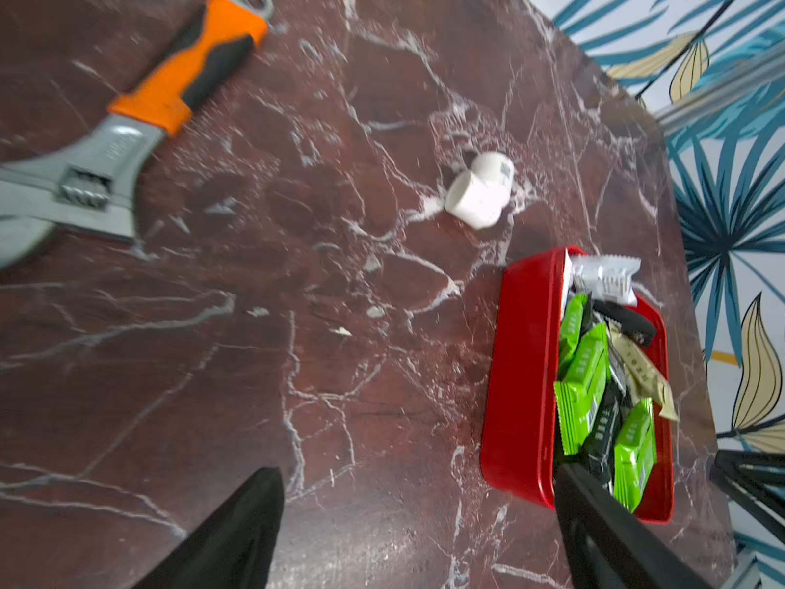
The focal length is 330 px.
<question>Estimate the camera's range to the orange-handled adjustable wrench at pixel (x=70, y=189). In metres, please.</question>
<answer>0.141</answer>
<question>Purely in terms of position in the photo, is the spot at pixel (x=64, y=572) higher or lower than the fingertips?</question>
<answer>lower</answer>
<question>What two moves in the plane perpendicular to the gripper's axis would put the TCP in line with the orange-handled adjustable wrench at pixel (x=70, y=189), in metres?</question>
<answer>left by 0.148, up by 0.062</answer>
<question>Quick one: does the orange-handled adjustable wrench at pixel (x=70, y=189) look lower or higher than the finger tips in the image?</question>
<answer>higher</answer>
